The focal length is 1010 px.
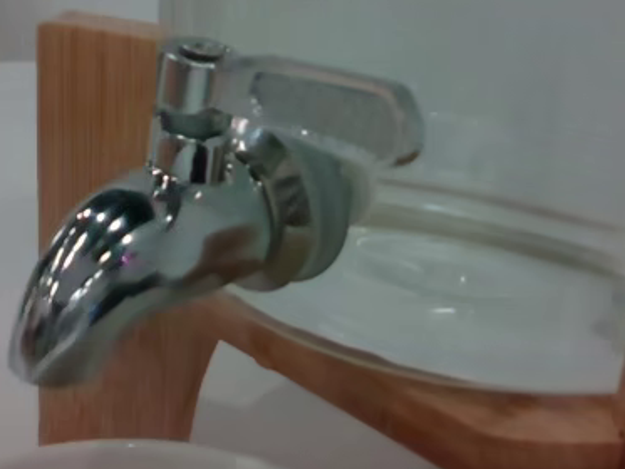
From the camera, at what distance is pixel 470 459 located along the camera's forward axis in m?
0.190

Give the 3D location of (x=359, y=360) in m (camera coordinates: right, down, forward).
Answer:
(0.009, 0.025, 0.203)

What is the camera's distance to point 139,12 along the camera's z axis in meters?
0.631

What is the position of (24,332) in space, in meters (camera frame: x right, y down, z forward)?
(-0.047, 0.016, 0.165)

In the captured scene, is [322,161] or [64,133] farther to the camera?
[64,133]

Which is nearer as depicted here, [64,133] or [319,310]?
[319,310]

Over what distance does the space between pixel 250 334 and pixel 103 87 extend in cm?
8.2

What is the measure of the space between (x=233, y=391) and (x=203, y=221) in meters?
0.210

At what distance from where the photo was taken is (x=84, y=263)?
165mm

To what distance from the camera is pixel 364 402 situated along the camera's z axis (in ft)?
0.661

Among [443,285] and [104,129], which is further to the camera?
[104,129]

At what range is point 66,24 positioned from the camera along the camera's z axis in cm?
25.5

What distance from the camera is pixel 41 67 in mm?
260

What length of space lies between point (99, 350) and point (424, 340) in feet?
0.224

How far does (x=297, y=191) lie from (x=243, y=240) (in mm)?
13

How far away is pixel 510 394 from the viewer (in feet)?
0.644

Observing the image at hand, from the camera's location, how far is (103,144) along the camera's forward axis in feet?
0.867

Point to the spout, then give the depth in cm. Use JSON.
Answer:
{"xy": [91, 282], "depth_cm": 16.4}
